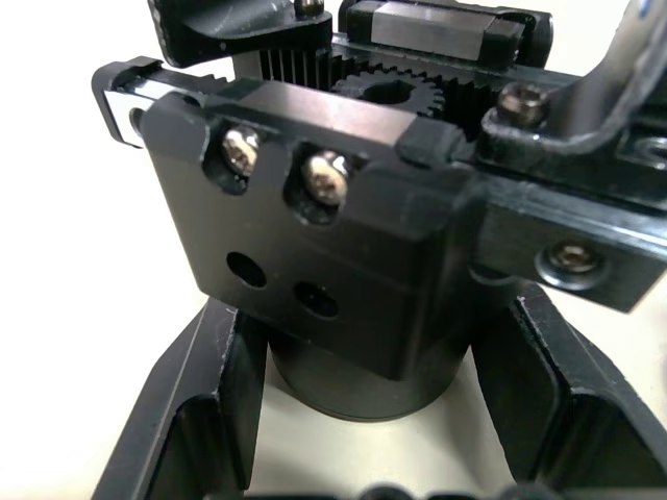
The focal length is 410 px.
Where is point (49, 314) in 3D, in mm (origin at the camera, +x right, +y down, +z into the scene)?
(-75, 16, 105)

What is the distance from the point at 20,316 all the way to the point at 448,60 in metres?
0.118

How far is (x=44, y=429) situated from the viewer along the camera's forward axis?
0.086 meters

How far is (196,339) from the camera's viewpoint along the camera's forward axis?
0.066m

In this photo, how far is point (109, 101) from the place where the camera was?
6.4 centimetres

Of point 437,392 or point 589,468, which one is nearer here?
point 589,468

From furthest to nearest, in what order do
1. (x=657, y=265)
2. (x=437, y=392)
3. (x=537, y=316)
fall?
(x=437, y=392), (x=537, y=316), (x=657, y=265)

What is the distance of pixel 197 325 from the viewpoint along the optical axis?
6.8 centimetres

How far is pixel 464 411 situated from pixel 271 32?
0.272 feet

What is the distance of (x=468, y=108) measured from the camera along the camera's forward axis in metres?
0.065

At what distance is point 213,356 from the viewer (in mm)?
62

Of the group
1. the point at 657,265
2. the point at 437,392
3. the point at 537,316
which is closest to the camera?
the point at 657,265

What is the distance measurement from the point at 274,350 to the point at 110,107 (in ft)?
0.169

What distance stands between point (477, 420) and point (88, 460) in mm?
82

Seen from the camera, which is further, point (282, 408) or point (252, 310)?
point (282, 408)

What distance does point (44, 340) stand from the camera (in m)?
0.100

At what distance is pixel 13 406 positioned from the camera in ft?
0.292

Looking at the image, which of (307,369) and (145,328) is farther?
(145,328)

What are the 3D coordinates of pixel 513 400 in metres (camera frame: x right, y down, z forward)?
(0.030, 0.025, 0.068)

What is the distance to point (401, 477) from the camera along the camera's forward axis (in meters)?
0.081

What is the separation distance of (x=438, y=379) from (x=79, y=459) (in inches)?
2.95

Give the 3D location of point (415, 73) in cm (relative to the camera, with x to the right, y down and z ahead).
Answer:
(1.3, -2.9, 6.5)

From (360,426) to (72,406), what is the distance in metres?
0.064
